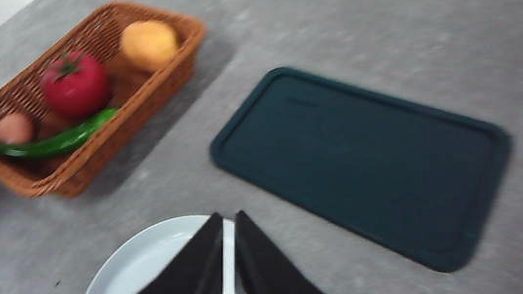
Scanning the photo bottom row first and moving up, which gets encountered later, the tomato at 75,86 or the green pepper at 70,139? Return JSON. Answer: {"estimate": "the tomato"}
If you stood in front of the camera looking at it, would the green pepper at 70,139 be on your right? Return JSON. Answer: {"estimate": "yes"}
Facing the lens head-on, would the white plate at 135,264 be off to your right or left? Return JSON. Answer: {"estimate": "right"}
